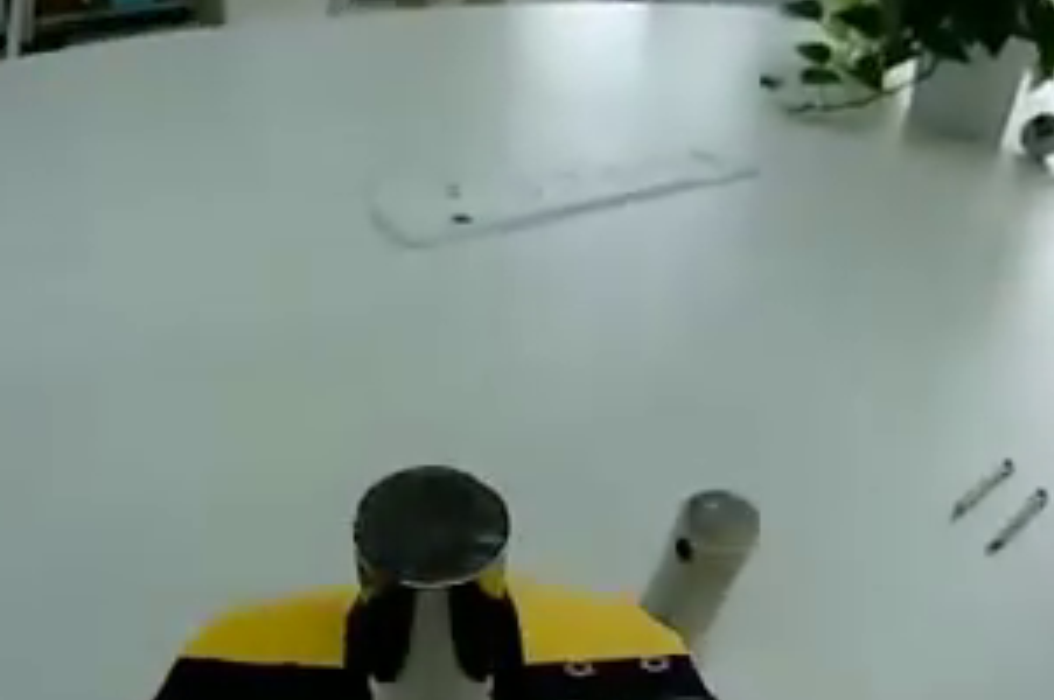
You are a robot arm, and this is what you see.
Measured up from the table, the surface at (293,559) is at 0 millimetres.
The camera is 183 millimetres above the table.
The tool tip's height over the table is 75 millimetres.
